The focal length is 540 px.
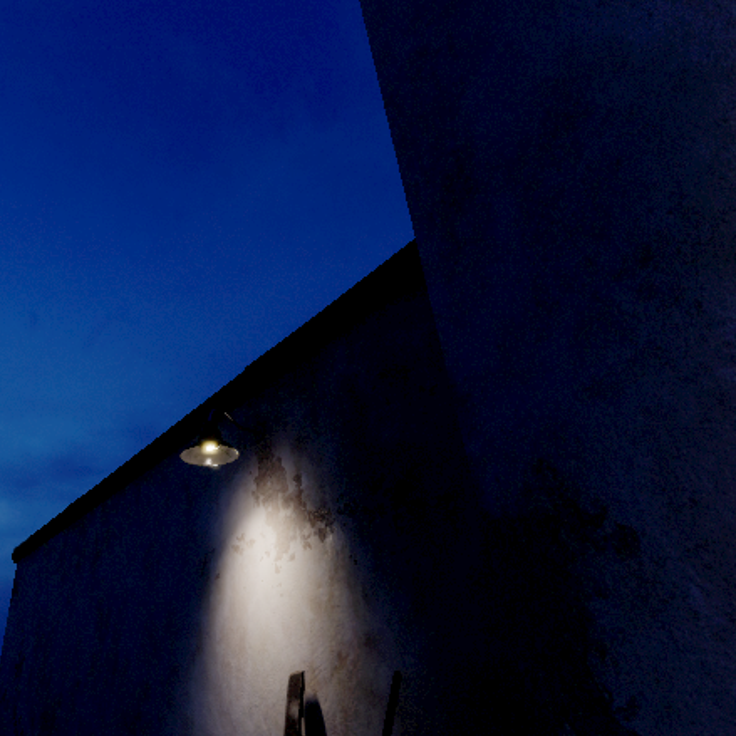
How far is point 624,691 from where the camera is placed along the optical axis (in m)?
0.85

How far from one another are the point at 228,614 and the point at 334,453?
5.63 ft

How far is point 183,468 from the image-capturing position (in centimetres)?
555

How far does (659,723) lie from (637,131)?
100cm

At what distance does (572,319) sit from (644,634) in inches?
21.4

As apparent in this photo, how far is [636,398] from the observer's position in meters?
0.95

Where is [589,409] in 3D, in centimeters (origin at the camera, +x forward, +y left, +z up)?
(100, -39, -8)

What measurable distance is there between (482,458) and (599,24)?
0.97 meters

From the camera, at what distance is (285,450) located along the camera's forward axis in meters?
4.33

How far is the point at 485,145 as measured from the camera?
1.36 meters

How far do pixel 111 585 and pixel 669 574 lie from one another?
6.74 meters

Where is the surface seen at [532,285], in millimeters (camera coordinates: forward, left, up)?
(1159, -335, 170)

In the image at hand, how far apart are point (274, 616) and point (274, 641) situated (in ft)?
0.55

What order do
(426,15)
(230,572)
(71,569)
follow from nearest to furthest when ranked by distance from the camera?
(426,15) → (230,572) → (71,569)

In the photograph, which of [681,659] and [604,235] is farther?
[604,235]

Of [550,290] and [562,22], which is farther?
[562,22]

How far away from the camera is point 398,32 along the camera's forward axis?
178 cm

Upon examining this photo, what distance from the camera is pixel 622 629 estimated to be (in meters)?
0.87

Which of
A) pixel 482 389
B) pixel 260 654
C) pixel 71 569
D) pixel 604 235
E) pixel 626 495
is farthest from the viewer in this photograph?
pixel 71 569

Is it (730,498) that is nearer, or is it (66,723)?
(730,498)

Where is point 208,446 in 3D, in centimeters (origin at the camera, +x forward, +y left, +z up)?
(419, 129, -64)

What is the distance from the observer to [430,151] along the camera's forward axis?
1.51m

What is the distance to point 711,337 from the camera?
0.90m
